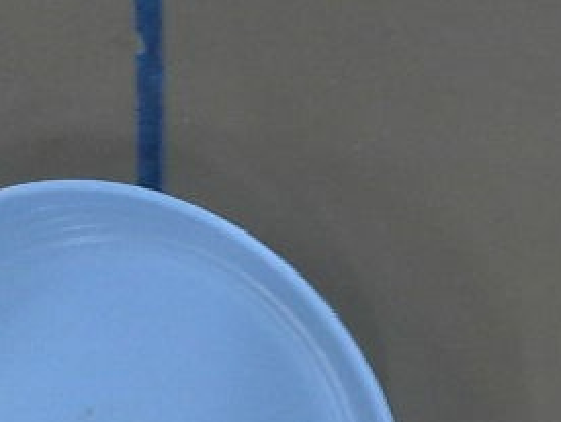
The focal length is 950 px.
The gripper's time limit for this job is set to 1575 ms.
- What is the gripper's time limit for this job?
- 1575 ms
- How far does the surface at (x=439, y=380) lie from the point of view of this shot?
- 0.299 meters
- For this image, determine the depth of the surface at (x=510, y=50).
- 0.280 meters
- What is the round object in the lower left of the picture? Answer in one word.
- Plate
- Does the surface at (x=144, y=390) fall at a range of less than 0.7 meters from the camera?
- yes
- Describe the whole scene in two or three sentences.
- A light blue round plate with a raised rim fills the lower left of the view, with only part of it in frame. It rests on a plain grey-brown surface. A dark blue strip runs from the top edge of the picture down to the plate's rim.
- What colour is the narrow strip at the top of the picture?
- The strip is dark blue.
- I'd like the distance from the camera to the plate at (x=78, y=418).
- 0.335 meters
